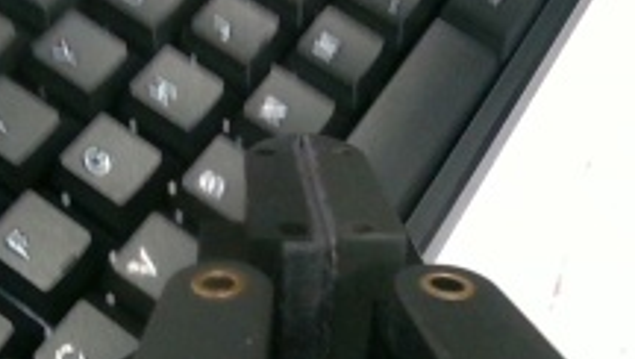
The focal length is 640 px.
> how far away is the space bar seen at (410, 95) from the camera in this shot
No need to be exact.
approximately 13 centimetres
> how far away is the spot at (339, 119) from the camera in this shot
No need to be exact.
approximately 12 centimetres
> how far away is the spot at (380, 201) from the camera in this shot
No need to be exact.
approximately 9 centimetres
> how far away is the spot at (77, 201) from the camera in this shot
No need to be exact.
approximately 11 centimetres
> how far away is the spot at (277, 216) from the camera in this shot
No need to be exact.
approximately 9 centimetres
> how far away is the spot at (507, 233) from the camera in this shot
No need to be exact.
approximately 14 centimetres
